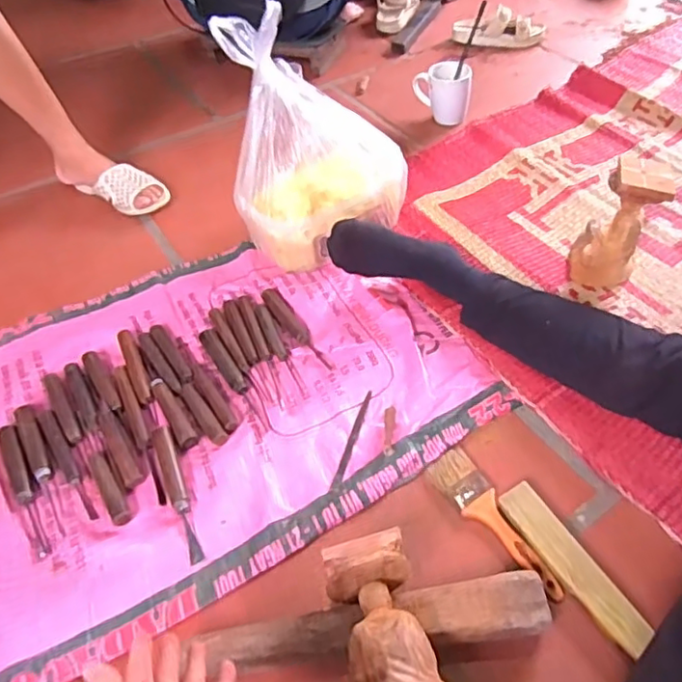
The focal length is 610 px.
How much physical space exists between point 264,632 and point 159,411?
0.309 metres

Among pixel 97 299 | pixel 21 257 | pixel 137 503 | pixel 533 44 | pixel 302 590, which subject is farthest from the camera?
pixel 533 44

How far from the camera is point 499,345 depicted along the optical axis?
0.784 metres

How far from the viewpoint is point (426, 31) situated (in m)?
1.447

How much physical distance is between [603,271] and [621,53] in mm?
792

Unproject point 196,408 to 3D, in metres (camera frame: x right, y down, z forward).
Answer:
(-0.174, 0.080, 0.781)

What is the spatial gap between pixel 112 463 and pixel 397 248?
42.7 cm

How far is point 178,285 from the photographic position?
36.81 inches

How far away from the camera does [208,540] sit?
677 millimetres

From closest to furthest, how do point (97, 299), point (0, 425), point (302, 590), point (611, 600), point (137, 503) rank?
point (611, 600)
point (302, 590)
point (137, 503)
point (0, 425)
point (97, 299)

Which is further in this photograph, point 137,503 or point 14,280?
point 14,280

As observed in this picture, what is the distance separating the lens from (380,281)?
2.915 feet

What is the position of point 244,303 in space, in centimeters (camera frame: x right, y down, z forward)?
(-13.5, -5.6, 89.2)

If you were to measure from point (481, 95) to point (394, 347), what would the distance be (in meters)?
0.731

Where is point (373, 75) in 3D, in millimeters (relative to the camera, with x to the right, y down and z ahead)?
(75, -603, 1345)

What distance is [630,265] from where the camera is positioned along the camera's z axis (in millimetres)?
886

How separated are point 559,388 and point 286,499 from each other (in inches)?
13.78

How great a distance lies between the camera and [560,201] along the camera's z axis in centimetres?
99.7

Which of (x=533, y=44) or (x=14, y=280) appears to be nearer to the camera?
(x=14, y=280)

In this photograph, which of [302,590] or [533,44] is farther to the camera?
[533,44]

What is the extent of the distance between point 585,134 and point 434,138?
292mm

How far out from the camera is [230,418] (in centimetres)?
76.9

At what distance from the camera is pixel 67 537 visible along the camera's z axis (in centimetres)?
69.9
